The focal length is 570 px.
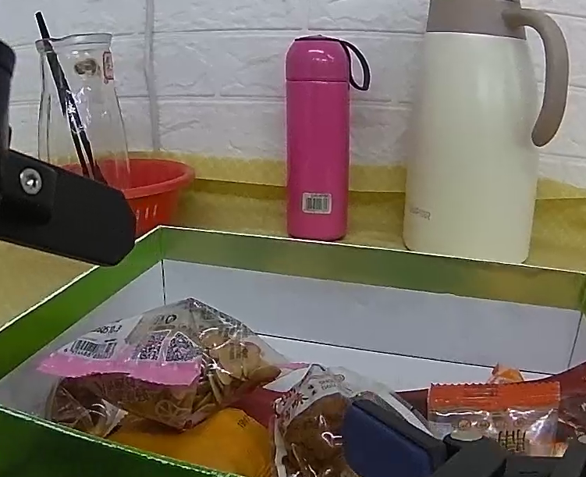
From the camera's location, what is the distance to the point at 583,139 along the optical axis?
0.583 metres

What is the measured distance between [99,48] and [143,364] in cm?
40.3

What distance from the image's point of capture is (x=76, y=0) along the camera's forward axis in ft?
2.049

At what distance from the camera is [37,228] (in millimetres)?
109

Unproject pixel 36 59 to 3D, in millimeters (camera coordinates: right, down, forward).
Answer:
(-312, -229, 655)

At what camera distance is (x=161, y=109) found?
65.3 cm

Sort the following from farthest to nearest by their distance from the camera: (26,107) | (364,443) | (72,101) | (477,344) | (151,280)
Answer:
(26,107), (72,101), (151,280), (477,344), (364,443)

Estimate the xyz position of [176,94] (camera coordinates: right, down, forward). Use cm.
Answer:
(-12.9, -16.6, 64.5)

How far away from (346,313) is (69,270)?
0.851ft

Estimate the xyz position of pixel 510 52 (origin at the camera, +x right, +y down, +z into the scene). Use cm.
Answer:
(19.7, -16.0, 47.1)

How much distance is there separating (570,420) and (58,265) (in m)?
0.432

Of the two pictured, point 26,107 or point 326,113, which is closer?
point 326,113

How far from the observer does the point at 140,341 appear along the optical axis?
218 millimetres

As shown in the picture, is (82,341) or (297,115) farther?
(297,115)

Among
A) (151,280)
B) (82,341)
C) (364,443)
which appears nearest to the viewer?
(364,443)

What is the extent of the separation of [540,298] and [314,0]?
409 millimetres

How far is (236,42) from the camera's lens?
24.23 inches

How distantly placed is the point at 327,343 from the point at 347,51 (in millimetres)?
312

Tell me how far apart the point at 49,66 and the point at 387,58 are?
34.5 centimetres

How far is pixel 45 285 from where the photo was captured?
0.448 metres

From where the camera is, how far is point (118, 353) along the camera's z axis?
8.52 inches

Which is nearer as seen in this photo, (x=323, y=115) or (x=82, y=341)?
(x=82, y=341)

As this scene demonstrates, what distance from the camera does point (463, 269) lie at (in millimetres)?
329
